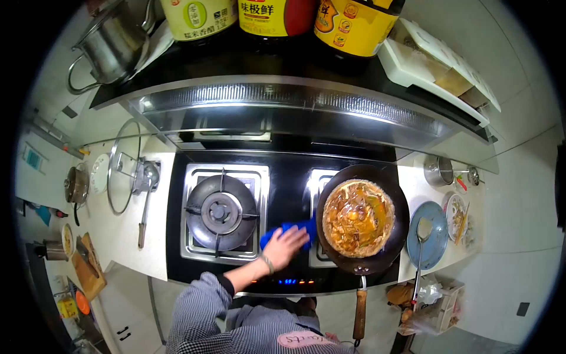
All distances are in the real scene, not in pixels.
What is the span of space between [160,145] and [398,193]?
90.2cm

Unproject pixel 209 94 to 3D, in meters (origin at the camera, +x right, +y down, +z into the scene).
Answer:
(-0.183, -0.202, 0.333)

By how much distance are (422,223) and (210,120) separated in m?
0.971

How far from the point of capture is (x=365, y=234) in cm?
52.3

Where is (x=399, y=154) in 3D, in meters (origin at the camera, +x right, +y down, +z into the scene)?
(0.463, -0.139, 0.684)

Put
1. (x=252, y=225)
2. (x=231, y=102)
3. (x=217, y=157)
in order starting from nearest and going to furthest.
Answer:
(x=231, y=102), (x=252, y=225), (x=217, y=157)

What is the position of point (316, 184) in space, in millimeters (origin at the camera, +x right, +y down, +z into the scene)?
(79, -6, 618)

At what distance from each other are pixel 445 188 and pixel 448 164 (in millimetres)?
150

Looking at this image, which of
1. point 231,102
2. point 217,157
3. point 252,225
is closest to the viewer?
point 231,102

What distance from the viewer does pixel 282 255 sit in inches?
20.29

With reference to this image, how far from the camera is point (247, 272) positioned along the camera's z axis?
435mm

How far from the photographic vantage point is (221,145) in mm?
627

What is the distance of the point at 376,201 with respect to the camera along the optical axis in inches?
21.94

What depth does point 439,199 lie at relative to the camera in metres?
0.673

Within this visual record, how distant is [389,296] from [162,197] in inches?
71.62

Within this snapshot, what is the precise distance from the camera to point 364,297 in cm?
41.0

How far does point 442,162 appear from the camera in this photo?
1.908 ft

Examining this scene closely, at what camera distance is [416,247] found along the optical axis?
59.3cm

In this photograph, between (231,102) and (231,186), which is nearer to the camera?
(231,102)

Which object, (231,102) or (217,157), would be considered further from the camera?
(217,157)

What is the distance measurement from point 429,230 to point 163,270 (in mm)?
1087

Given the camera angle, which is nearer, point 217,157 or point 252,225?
point 252,225

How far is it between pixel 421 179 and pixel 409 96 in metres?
0.641
